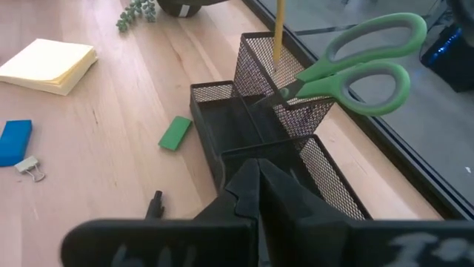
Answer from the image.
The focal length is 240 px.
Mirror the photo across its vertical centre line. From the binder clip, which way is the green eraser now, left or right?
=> left
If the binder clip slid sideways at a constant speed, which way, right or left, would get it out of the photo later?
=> right
